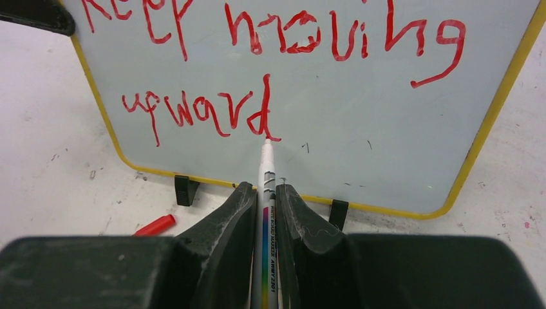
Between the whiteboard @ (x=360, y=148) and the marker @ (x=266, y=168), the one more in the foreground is the marker.
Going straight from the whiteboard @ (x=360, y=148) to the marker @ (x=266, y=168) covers 8 cm.
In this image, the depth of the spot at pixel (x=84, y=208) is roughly 29 cm.
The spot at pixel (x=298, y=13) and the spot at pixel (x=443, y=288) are 16 cm apart.
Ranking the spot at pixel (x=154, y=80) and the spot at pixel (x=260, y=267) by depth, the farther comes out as the spot at pixel (x=154, y=80).
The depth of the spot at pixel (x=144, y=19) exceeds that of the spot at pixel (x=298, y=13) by 3 cm.
